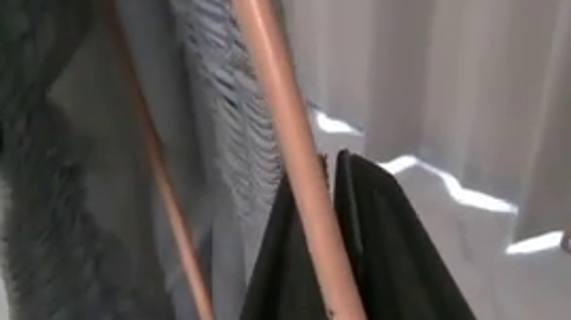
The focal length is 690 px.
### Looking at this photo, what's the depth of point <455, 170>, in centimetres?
Close to 158.9 centimetres.

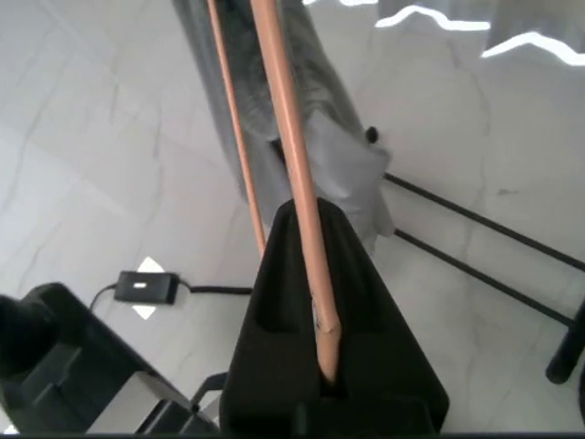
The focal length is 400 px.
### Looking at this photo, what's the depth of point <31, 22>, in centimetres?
Close to 218.1 centimetres.

